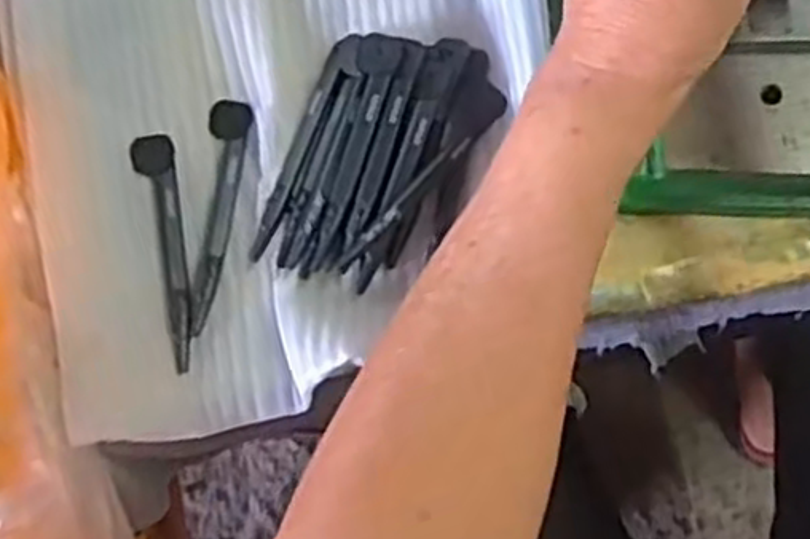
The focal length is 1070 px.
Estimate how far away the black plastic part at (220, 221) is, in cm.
43.8
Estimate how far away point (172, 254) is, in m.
0.43
